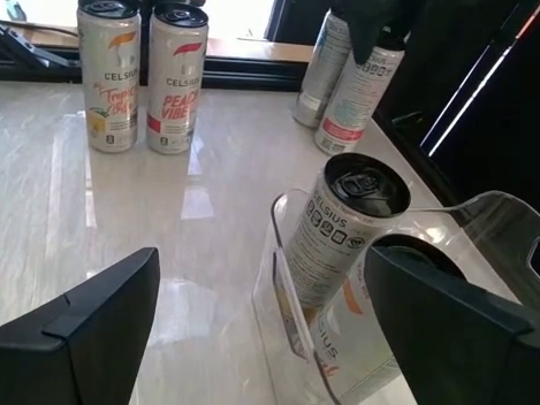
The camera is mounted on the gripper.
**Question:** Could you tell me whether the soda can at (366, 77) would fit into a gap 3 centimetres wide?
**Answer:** nope

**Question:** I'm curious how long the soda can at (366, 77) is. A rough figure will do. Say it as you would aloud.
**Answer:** sixteen centimetres

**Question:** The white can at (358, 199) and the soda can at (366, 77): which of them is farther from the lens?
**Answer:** the soda can

